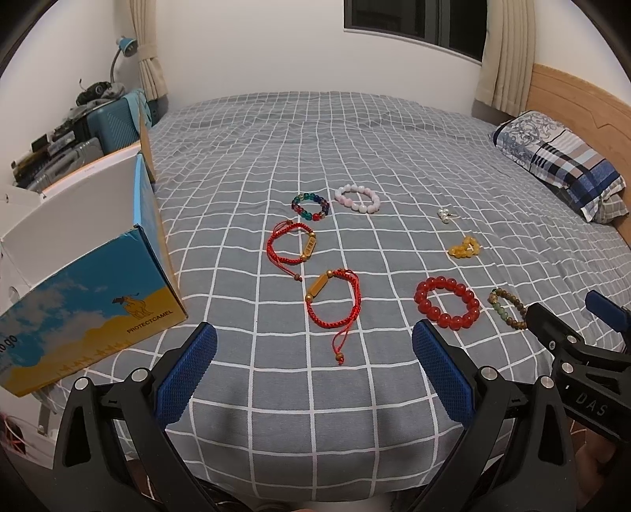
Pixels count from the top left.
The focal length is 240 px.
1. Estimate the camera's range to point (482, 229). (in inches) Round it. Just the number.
13
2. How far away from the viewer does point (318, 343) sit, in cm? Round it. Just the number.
21
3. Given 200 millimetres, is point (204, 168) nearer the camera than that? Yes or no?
No.
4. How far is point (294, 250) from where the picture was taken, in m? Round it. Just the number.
0.30
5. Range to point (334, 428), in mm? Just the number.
151
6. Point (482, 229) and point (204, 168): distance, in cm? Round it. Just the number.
58
